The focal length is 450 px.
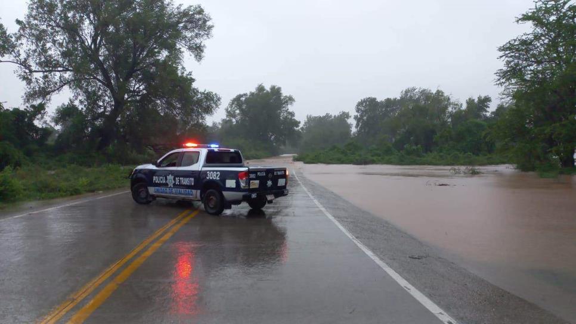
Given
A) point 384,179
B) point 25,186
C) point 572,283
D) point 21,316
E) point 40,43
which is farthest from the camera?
point 40,43

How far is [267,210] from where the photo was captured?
1380cm

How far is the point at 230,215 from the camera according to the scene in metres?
12.7

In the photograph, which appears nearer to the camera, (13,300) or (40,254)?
(13,300)

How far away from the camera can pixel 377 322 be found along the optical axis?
4.73 metres

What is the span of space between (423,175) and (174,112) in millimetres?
21312

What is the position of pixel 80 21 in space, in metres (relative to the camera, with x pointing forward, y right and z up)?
(36.16, -16.59, 11.21)

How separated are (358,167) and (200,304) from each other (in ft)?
165

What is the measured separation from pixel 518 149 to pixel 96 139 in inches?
1404

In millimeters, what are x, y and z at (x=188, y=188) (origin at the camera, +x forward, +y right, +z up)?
(13055, -2880, -765)

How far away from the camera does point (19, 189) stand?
1670cm

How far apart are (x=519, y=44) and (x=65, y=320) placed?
39314 millimetres

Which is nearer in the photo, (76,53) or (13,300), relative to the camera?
(13,300)

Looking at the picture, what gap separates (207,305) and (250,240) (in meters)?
3.88

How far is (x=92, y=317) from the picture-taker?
4.79m

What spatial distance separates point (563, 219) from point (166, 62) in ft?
103

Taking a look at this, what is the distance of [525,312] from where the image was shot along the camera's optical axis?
527 cm

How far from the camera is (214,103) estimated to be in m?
41.8

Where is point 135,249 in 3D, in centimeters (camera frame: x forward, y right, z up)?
(802, -270, -156)

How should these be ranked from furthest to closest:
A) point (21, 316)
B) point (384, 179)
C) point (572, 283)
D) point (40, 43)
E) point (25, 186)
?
point (40, 43), point (384, 179), point (25, 186), point (572, 283), point (21, 316)

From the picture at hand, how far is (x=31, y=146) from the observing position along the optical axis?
124ft

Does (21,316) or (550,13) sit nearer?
(21,316)

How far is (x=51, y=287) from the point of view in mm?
5805
